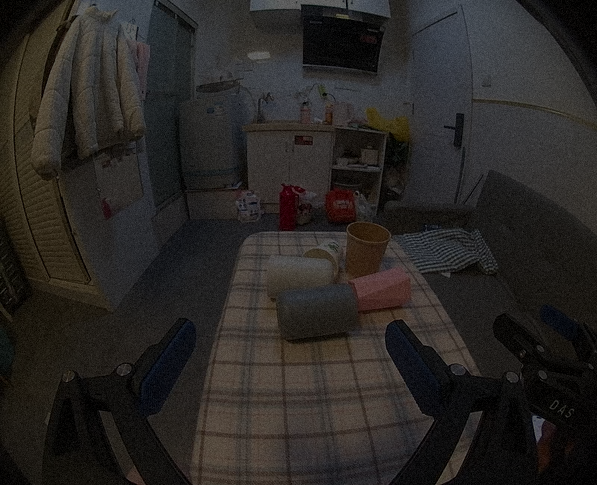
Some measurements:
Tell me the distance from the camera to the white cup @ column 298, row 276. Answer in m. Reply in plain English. Roughly 0.35 metres.
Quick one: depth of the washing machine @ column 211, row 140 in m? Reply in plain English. Around 1.60 metres.
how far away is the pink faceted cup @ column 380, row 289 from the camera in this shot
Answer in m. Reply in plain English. It's about 0.33 metres away.
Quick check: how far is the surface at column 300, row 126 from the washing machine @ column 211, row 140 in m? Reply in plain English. My estimate is 0.73 metres.
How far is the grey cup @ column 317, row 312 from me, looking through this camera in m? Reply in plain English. I'd say 0.29 metres.
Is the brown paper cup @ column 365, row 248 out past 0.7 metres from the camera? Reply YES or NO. NO.
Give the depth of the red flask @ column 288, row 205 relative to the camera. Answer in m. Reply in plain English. 1.66 metres, roughly.
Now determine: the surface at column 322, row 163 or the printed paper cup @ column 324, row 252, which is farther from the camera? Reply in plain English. The farther one is the surface at column 322, row 163.
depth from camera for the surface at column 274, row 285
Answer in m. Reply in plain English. Around 0.35 metres.
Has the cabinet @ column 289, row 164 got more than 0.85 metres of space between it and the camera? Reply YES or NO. YES.
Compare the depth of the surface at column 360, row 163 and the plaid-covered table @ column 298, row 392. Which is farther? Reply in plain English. The surface at column 360, row 163, by depth.
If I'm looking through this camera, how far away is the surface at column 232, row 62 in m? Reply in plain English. The surface at column 232, row 62 sits about 1.60 metres away.
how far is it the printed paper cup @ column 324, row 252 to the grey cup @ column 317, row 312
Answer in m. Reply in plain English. My estimate is 0.13 metres.
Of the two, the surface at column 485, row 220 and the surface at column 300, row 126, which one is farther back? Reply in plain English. Probably the surface at column 300, row 126.
